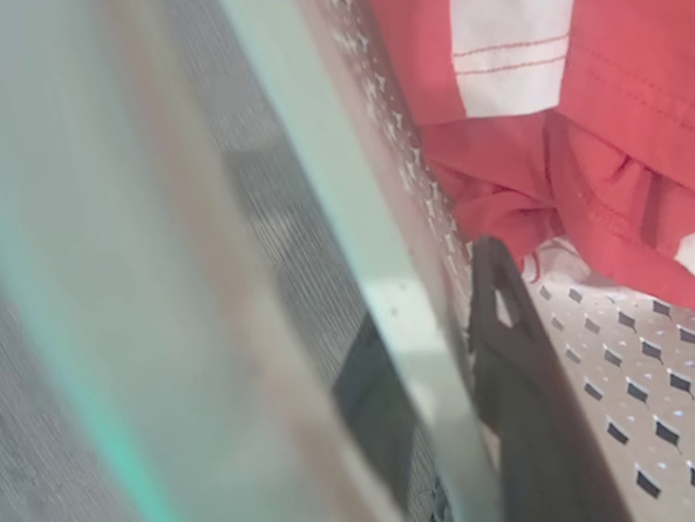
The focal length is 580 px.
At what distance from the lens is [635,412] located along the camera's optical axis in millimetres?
149

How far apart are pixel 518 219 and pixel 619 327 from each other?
4.7 centimetres

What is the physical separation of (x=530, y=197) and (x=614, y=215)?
0.074 feet

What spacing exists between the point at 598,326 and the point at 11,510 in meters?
0.495

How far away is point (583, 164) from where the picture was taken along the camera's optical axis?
0.125 m

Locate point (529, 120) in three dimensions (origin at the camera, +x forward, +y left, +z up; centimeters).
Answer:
(13.1, -4.3, 3.3)

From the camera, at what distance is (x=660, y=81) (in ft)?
0.354

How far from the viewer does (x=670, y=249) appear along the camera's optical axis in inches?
4.91

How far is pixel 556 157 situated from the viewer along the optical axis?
130 mm

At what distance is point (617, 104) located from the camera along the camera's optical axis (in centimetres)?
11.4

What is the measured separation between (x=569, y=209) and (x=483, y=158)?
0.081ft

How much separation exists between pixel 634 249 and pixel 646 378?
4.2cm

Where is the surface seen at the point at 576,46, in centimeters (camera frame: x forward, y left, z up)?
(11.4, -4.8, 4.6)

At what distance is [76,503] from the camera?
49.9 cm

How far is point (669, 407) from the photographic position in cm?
14.5

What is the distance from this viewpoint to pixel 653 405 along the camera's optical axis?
0.483 feet

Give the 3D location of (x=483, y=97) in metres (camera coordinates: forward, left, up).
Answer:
(0.125, -0.030, 0.037)
